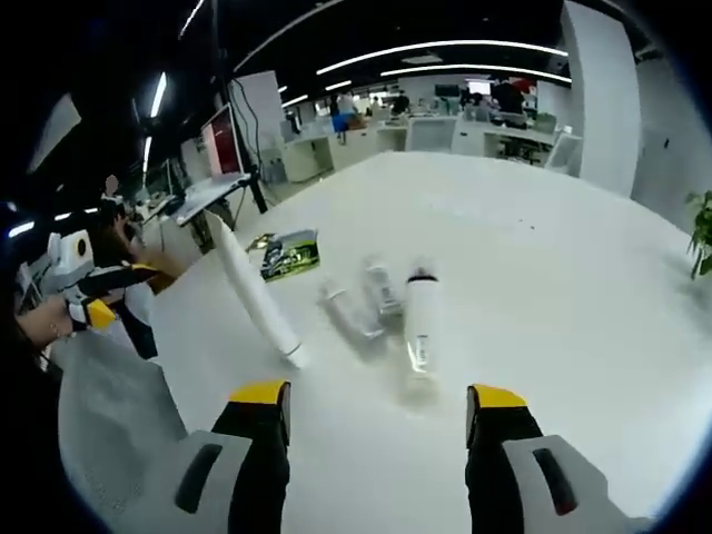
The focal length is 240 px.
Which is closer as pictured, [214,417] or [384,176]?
[214,417]

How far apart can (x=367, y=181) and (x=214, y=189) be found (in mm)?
511

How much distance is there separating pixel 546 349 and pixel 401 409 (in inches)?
6.90

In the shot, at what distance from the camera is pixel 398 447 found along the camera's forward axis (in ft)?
0.543

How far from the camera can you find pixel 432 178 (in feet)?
2.124

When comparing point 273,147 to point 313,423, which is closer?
point 313,423

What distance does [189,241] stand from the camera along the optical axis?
4.534 feet

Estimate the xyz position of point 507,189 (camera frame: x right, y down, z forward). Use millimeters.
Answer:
(379, -243, 530)

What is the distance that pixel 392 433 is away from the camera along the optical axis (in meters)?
0.177

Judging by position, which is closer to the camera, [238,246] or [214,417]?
[238,246]

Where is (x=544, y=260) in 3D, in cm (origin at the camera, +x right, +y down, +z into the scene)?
(28.5, -2.8, 30.5)

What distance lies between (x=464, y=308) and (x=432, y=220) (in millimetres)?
230

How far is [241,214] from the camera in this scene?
1763 mm

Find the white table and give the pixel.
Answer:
(577, 278)

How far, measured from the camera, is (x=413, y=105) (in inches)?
186.10

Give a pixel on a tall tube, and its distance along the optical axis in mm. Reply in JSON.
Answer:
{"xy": [256, 292], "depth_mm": 174}

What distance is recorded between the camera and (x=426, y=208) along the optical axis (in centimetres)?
49.1

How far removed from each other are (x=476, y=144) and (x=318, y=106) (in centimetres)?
457.9

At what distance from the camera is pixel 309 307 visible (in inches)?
12.53
